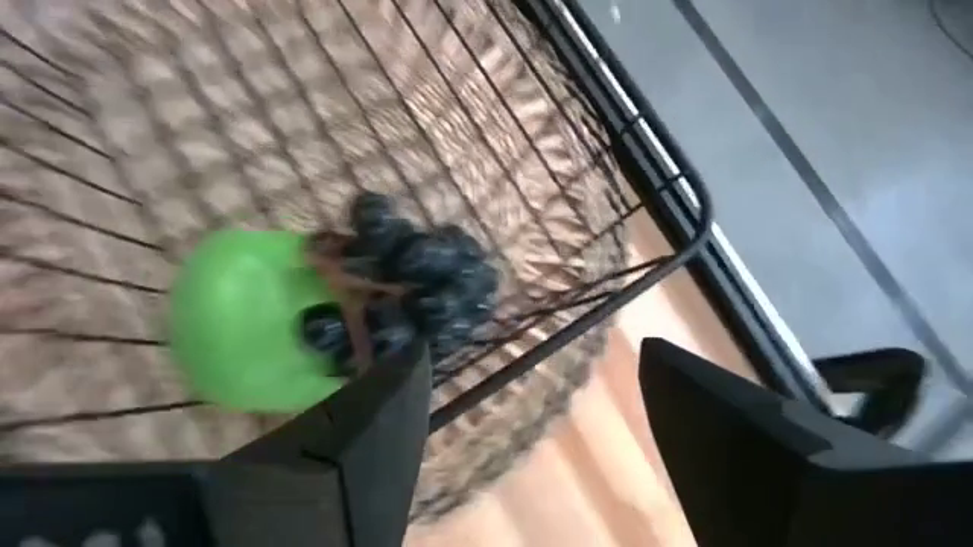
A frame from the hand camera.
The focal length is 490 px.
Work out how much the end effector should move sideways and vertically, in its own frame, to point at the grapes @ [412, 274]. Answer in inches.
Left by 1.9 inches, down by 0.8 inches.
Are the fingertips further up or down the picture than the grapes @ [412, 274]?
Down.
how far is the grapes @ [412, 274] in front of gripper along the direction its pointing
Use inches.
4.1 inches.
